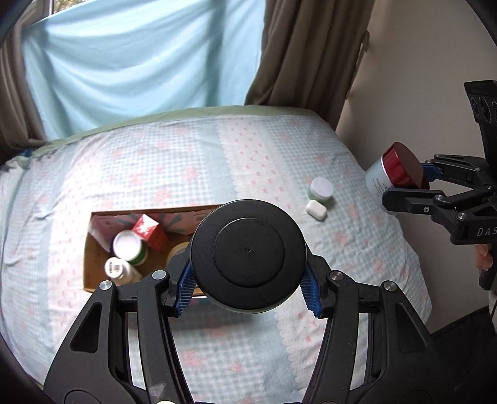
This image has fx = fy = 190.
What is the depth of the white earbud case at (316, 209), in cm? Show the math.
True span ≈ 6.3 cm
Opposite edges: (307, 203), (326, 217)
Apparent span = √((326 − 307)² + (217 − 203)²) = 24 px
Depth = focal length × true span ÷ apparent span = 190 × 6.3 ÷ 24 = 49.9 cm
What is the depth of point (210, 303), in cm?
33.7
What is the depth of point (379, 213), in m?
0.52
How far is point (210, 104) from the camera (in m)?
0.95
